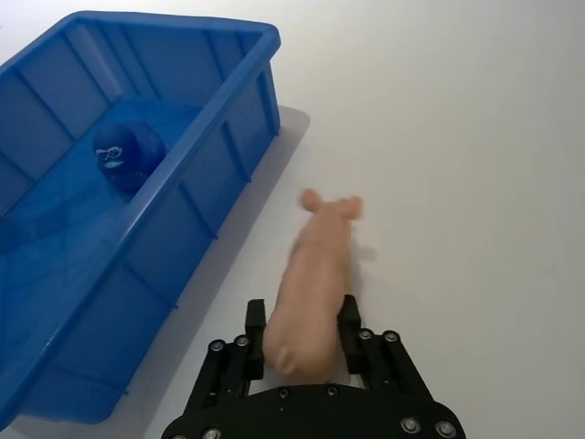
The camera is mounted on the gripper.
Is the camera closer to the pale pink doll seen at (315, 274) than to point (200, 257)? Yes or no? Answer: yes
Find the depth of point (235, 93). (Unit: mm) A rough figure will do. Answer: 193 mm
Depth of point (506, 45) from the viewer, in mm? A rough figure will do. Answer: 295 mm
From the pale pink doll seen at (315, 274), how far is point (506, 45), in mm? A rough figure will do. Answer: 276 mm
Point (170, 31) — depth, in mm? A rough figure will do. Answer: 246 mm
